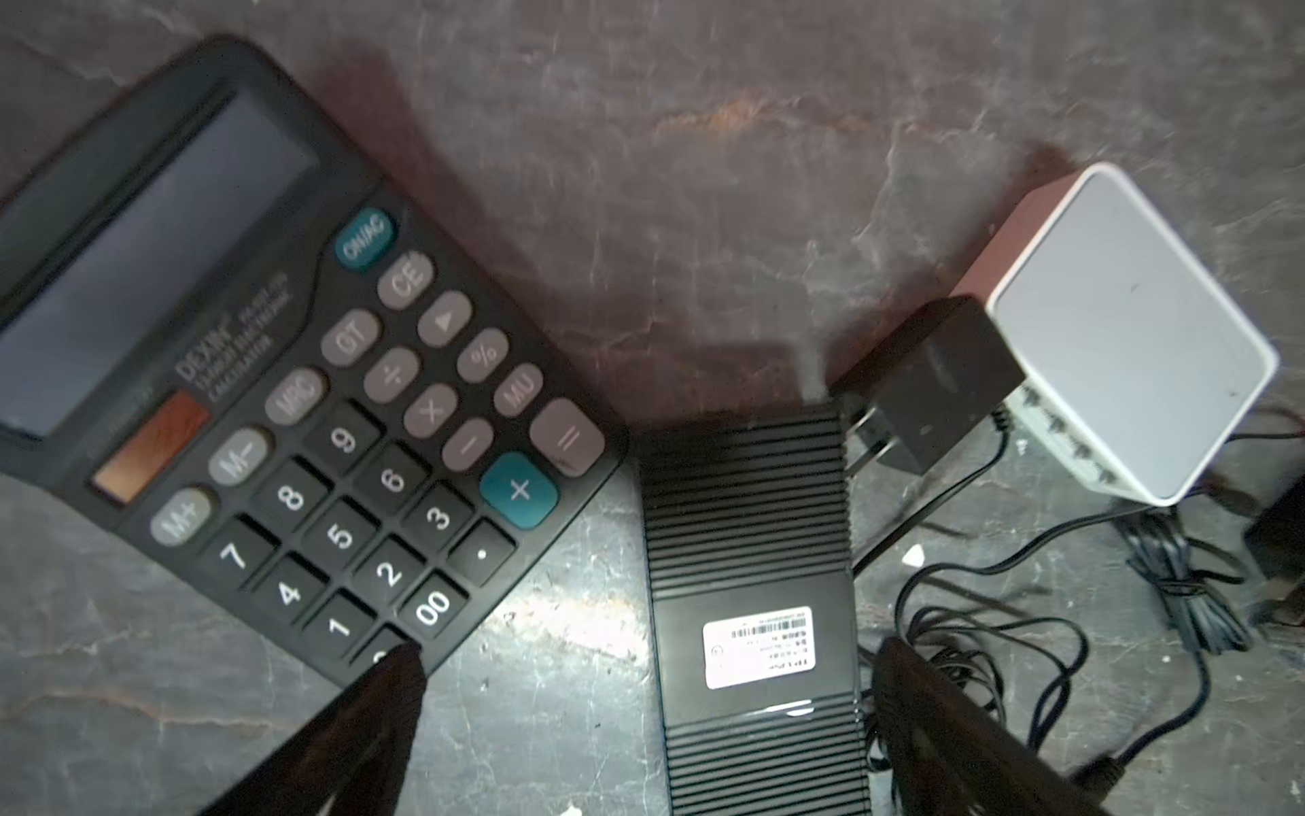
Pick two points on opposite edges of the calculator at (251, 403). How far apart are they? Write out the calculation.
True span ≈ 11.6 cm
Opposite edges: (120, 536), (432, 221)
Span in pixels = √((432 − 120)² + (536 − 221)²) = 443 px
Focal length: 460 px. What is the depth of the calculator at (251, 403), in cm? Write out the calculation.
Depth = focal length × true span ÷ span in pixels = 460 × 11.6 ÷ 443 = 12.0 cm
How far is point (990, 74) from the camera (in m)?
0.17
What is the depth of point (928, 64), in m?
0.17
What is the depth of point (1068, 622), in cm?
17.7
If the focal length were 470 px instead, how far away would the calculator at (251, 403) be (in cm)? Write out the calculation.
Depth = focal length × true span ÷ span in pixels = 470 × 11.6 ÷ 443 = 12.3 cm
